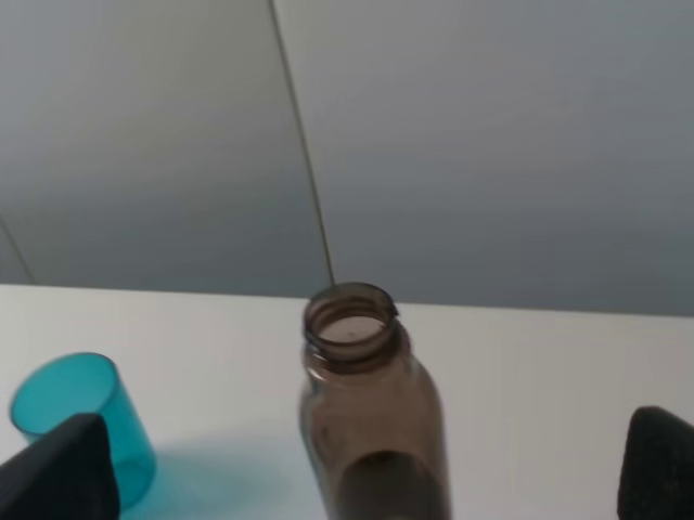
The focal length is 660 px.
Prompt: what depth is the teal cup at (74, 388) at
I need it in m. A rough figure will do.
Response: ~0.44 m.

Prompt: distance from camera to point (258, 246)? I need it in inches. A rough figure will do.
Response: ~30 in.

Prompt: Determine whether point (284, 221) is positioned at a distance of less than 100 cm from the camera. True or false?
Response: True.

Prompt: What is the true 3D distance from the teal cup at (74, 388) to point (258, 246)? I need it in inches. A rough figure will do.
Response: ~14 in.

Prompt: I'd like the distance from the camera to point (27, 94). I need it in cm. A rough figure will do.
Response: ~68 cm.

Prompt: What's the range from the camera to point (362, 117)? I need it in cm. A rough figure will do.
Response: ~61 cm.

